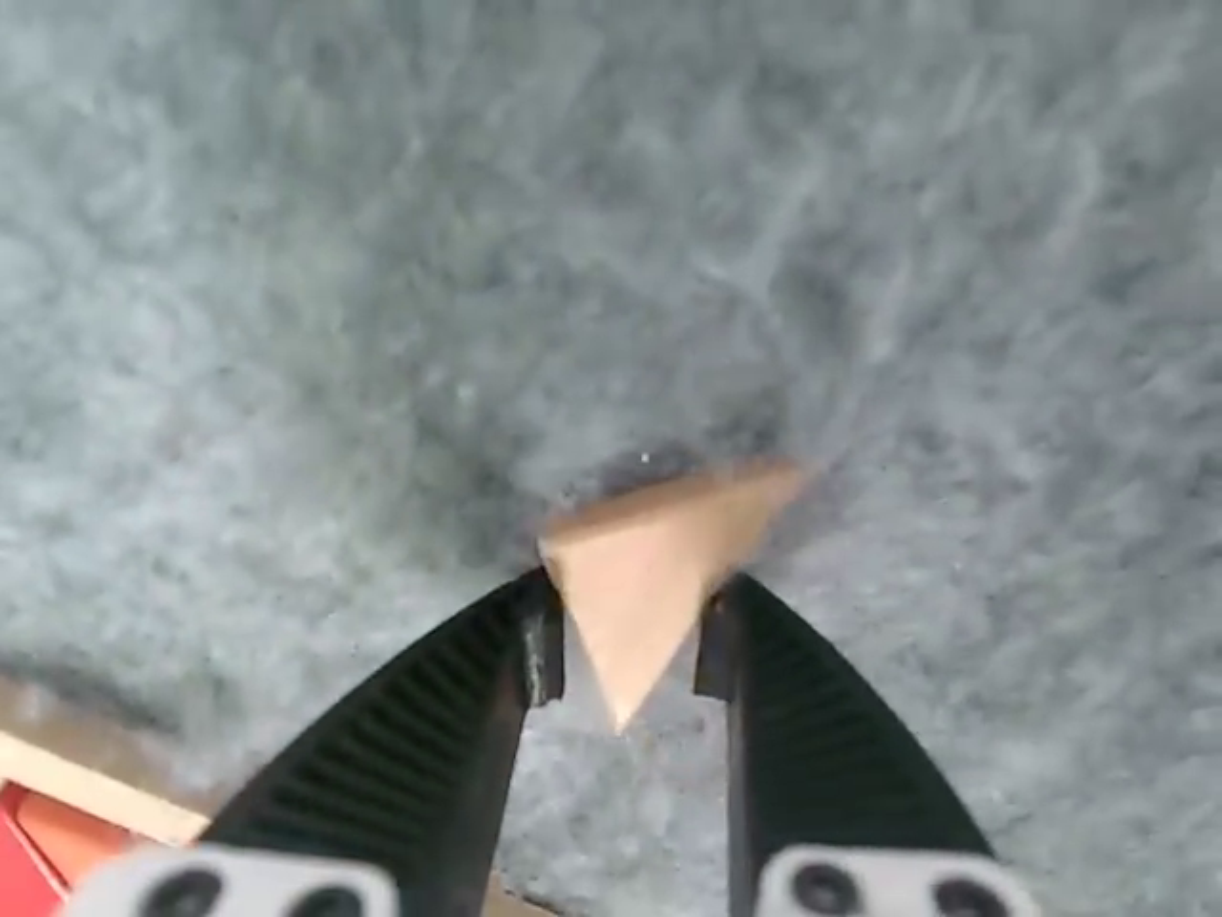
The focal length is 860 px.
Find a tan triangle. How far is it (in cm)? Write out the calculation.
Pixel: (659, 543)
Edge pixels: (587, 508), (708, 598)
Size in the image = √((708 - 587)² + (598 - 508)²) = 151 px
Real size ≈ 2.0 cm
Depth = focal length · real size / size in the image = 860 · 2.0 / 151 = 11.4 cm
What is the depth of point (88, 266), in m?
0.104
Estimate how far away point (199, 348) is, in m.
0.108
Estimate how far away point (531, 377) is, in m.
0.109
